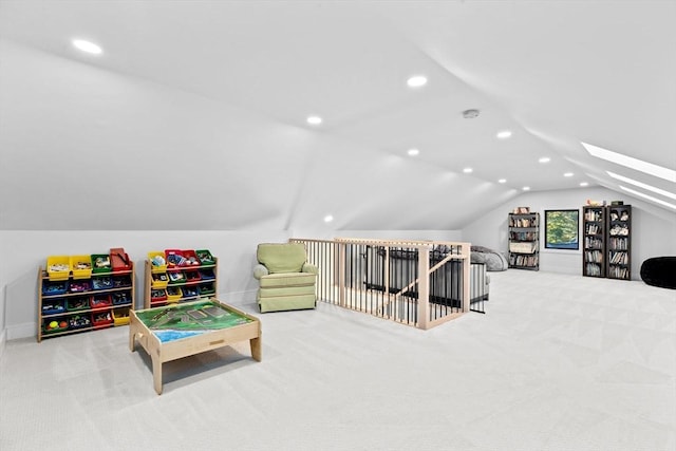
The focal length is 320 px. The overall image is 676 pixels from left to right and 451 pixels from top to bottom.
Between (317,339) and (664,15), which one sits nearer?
(664,15)

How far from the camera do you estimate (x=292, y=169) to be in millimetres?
4879

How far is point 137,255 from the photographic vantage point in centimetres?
466

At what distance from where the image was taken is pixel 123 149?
344cm

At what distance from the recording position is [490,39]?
1771 mm

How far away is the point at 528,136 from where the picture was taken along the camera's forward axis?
4.58 meters

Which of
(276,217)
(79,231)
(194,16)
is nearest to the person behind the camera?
(194,16)

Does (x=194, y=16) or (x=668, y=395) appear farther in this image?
(x=668, y=395)

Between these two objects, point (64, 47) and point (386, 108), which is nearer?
point (64, 47)

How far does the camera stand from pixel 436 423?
7.03 ft

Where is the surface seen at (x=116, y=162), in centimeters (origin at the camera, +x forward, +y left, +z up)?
(354, 242, 69)

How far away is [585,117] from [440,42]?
160cm

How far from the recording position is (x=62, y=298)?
3924 millimetres

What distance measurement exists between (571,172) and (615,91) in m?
6.02

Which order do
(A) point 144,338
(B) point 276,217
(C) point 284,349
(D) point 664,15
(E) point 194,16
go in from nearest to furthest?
(D) point 664,15 < (E) point 194,16 < (A) point 144,338 < (C) point 284,349 < (B) point 276,217

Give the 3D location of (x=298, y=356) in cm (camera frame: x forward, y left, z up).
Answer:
(321, 39, -130)

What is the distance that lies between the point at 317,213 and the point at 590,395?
188 inches

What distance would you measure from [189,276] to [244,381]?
2717mm

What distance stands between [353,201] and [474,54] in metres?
4.55

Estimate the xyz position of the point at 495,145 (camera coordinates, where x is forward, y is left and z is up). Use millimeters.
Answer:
(5039, -2452, 1246)

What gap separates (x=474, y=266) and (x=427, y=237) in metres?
4.74

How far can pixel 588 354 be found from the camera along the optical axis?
131 inches

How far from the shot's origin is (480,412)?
2.26 meters
